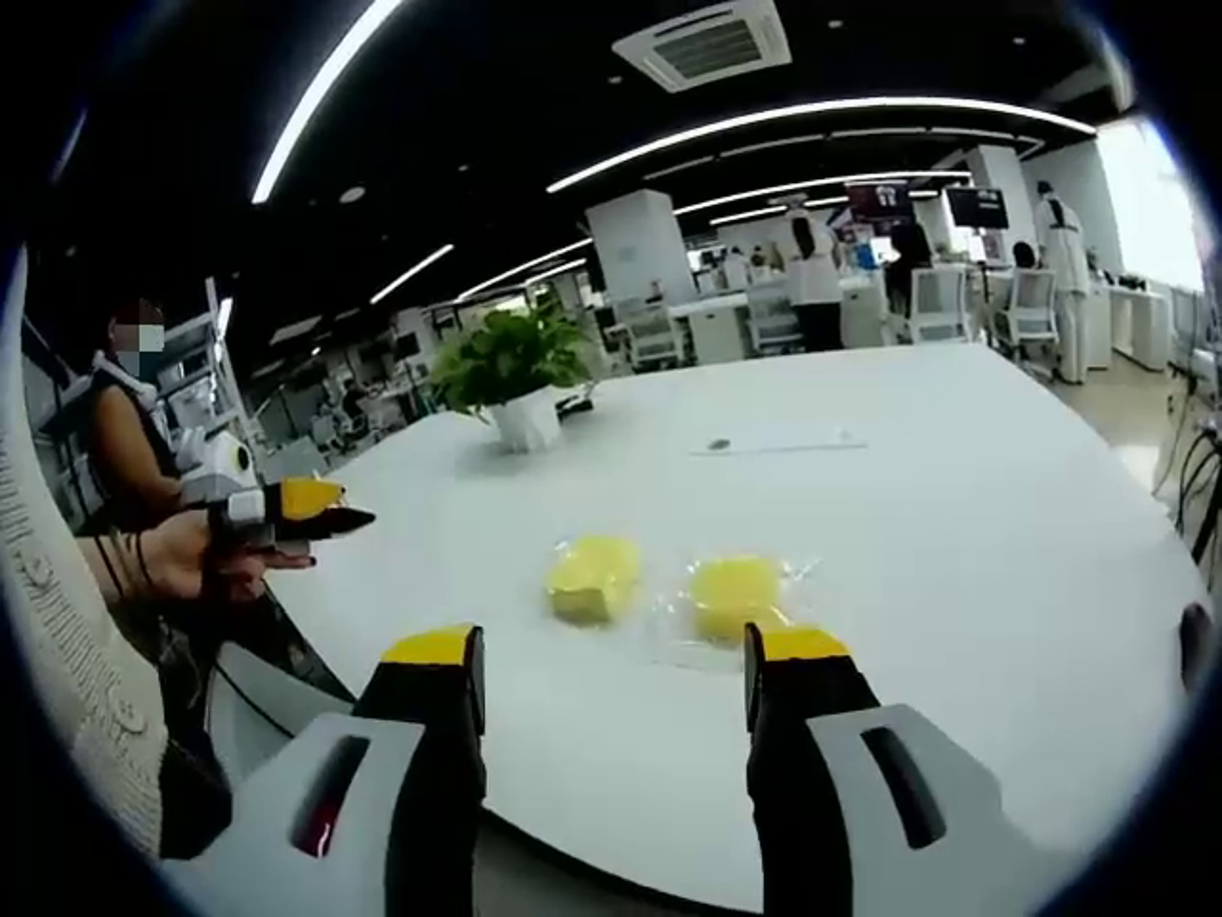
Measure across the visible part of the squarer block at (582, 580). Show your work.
True span ≈ 9.3 cm
Endpoints: (547, 580), (638, 580)
Span in pixels = 638 - 547 = 91 px
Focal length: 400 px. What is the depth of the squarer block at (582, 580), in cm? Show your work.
Distance from the camera = focal length * true span / span in pixels = 400 * 9.3 / 91 = 40.9 cm
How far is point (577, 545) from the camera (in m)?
0.435
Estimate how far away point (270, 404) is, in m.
4.262
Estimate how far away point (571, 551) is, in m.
0.426
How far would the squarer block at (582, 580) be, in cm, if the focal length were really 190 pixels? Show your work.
Distance from the camera = focal length * true span / span in pixels = 190 * 9.3 / 91 = 19.4 cm
